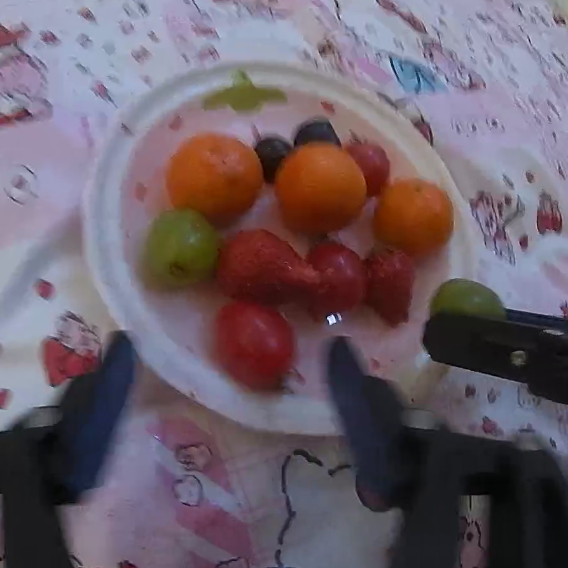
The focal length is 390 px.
In the horizontal range covered by the round green fruit at x=467, y=300 and the small red tomato at x=254, y=342, is the round green fruit at x=467, y=300 at the right or left end?
A: left
B: right

B

In which direction, rightward or leftward from the camera, would a sideways sweep of the green grape at x=180, y=248 bring it into contact with the round green fruit at x=467, y=300?
A: leftward
B: rightward

B

